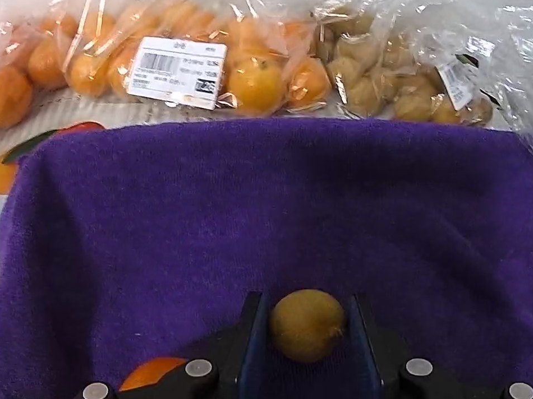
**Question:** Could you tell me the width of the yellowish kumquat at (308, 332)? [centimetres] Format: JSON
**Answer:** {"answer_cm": 2.5}

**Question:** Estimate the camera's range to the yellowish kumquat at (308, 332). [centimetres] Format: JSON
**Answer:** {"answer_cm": 10.9}

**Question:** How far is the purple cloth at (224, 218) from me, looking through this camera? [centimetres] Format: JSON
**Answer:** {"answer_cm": 15.0}

